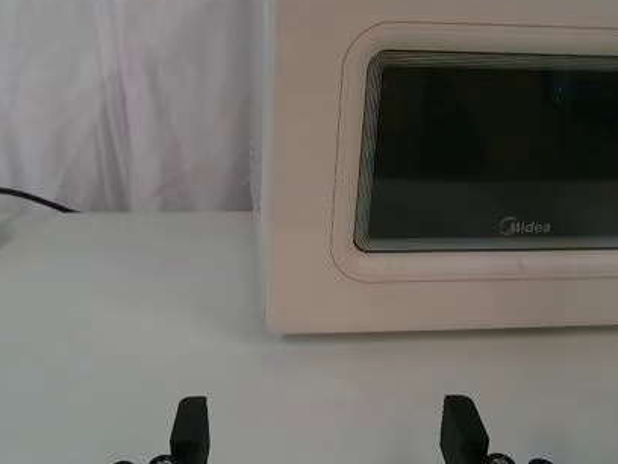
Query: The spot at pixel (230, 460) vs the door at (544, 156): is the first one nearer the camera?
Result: yes
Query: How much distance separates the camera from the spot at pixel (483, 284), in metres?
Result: Estimated at 0.401 m.
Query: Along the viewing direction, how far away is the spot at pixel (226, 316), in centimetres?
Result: It's 44.1 cm away.
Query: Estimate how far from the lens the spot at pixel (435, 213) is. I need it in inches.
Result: That's 15.0 in.
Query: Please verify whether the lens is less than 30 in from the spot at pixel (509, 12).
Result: yes
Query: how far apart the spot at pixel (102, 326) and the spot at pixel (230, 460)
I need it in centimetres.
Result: 15.9 cm
